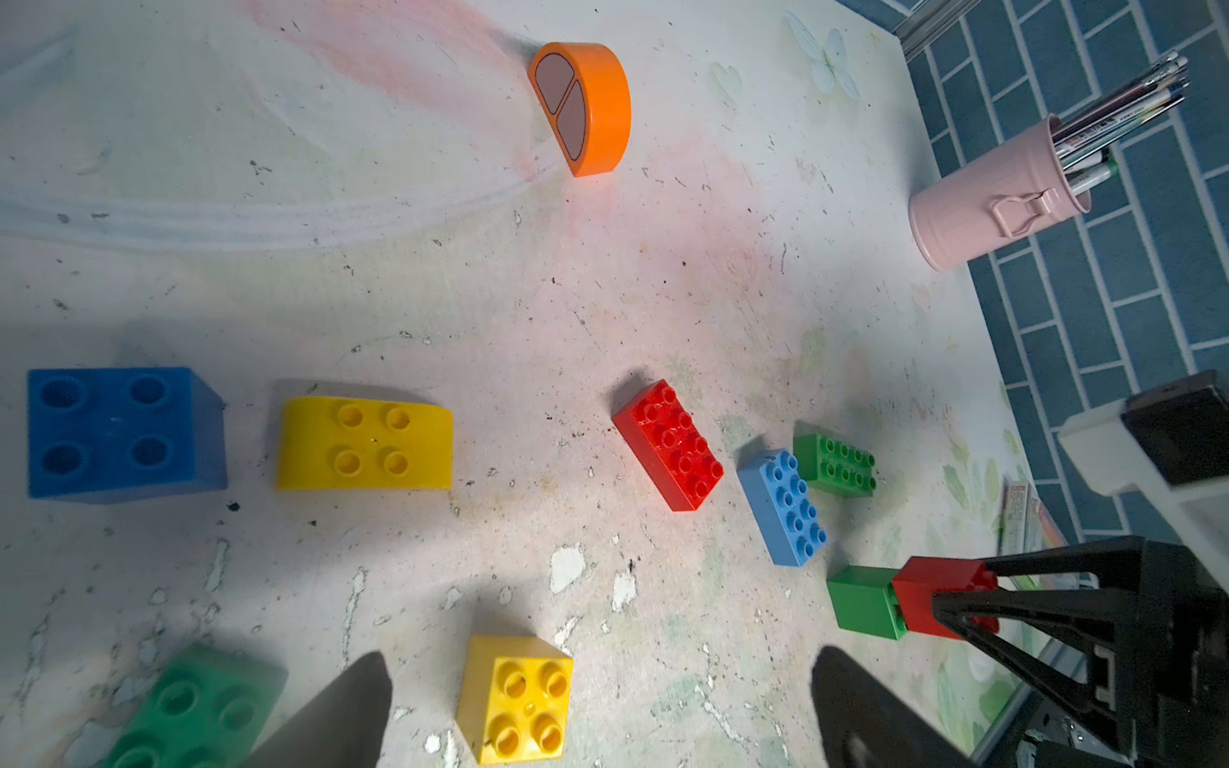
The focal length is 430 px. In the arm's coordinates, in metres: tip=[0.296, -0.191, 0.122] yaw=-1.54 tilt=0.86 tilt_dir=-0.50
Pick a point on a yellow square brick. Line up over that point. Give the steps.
Yellow square brick: at (515, 699)
Going straight down, the gripper lands at: (472, 593)
Gap right in the picture ≈ 0.006 m
Gap up in the picture ≈ -0.028 m
Picture right, in the arm's axes = (cos(yaw), sin(yaw)) = (cos(-1.54), sin(-1.54)) = (0.031, -1.000)
Picture up, in the arm's axes = (-sin(yaw), cos(yaw)) = (1.000, 0.031)
Move = gap right * picture right + gap up * picture up = 0.006 * (0.031, -1.000) + (-0.028) * (1.000, 0.031) = (-0.028, -0.007) m
New position = tip + move = (0.296, -0.191) + (-0.028, -0.007) = (0.268, -0.198) m
Distance to move = sqrt((-0.028)^2 + (-0.007)^2) = 0.029 m
Lined up to begin with (within 0.02 m)? 0.029 >= 0.02, so no
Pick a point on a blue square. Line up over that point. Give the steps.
Blue square: at (118, 431)
Going straight down, the gripper lands at: (472, 593)
Gap right in the picture ≈ -0.109 m
Gap up in the picture ≈ 0.050 m
Picture right, in the arm's axes = (cos(yaw), sin(yaw)) = (cos(-1.54), sin(-1.54)) = (0.031, -1.000)
Picture up, in the arm's axes = (-sin(yaw), cos(yaw)) = (1.000, 0.031)
Move = gap right * picture right + gap up * picture up = -0.109 * (0.031, -1.000) + 0.050 * (1.000, 0.031) = (0.047, 0.111) m
New position = tip + move = (0.296, -0.191) + (0.047, 0.111) = (0.343, -0.080) m
Distance to move = sqrt(0.047^2 + 0.111^2) = 0.121 m
Lined up to begin with (within 0.02 m)? 0.121 >= 0.02, so no
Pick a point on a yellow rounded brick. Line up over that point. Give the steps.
Yellow rounded brick: at (366, 443)
Going straight down, the gripper lands at: (472, 593)
Gap right in the picture ≈ -0.048 m
Gap up in the picture ≈ 0.055 m
Picture right, in the arm's axes = (cos(yaw), sin(yaw)) = (cos(-1.54), sin(-1.54)) = (0.031, -1.000)
Picture up, in the arm's axes = (-sin(yaw), cos(yaw)) = (1.000, 0.031)
Move = gap right * picture right + gap up * picture up = -0.048 * (0.031, -1.000) + 0.055 * (1.000, 0.031) = (0.054, 0.050) m
New position = tip + move = (0.296, -0.191) + (0.054, 0.050) = (0.350, -0.141) m
Distance to move = sqrt(0.054^2 + 0.050^2) = 0.074 m
Lined up to begin with (within 0.02 m)? 0.074 >= 0.02, so no
